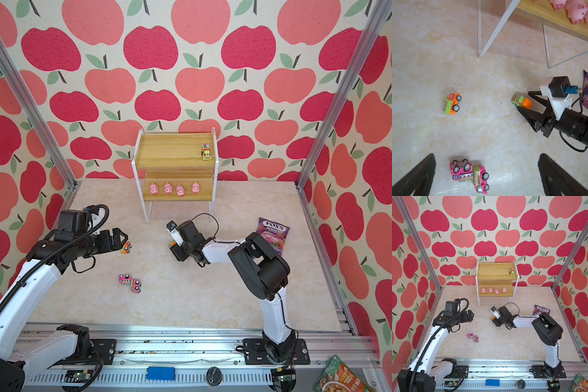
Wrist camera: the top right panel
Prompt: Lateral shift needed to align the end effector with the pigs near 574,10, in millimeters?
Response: 176 millimetres right

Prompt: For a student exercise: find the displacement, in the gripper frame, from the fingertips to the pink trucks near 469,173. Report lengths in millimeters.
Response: 38 millimetres left, then 156 millimetres down, then 80 millimetres forward

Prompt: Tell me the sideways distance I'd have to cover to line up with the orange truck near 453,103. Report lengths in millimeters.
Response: 75 millimetres left

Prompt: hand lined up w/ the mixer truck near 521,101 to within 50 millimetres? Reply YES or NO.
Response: NO

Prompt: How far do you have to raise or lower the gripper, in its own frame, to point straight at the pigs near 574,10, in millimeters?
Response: 132 millimetres up

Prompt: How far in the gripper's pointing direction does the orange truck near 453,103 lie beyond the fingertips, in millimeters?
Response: 152 millimetres

